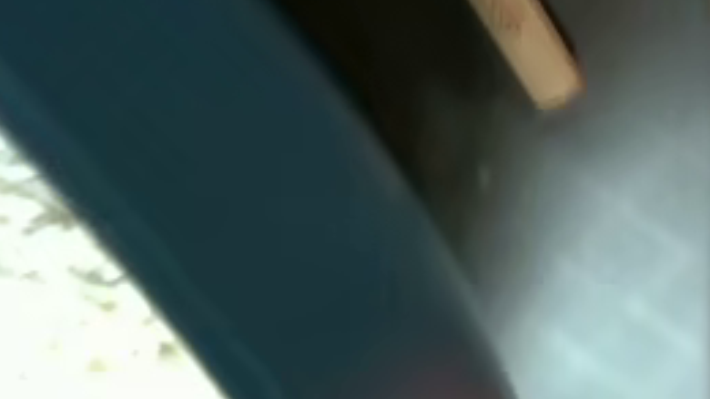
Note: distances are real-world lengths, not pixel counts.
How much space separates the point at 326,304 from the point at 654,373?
0.093 m

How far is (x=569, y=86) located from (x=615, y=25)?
0.40 inches

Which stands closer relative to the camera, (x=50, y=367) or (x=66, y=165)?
(x=66, y=165)

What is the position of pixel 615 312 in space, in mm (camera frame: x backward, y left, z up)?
(-133, -40, -18)

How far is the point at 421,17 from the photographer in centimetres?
12.0

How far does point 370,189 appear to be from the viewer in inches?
2.84

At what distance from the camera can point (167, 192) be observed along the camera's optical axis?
0.057m

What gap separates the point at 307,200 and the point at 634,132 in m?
0.071

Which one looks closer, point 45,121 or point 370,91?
point 45,121

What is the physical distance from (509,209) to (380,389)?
7.2 cm

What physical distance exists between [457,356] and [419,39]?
0.201 ft

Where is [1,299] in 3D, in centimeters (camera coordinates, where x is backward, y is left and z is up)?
(-12.9, 4.6, -1.4)

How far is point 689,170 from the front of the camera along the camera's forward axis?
12.1cm

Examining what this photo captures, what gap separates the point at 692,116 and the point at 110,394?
3.46 inches

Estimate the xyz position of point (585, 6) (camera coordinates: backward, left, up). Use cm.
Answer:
(-11.5, -3.0, 2.6)

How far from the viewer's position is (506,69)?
12.1cm

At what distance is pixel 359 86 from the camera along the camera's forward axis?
126 mm

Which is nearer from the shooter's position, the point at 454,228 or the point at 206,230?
the point at 206,230

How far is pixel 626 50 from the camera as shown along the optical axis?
11.6 centimetres

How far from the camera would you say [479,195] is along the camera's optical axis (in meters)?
0.129

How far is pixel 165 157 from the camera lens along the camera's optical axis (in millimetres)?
58
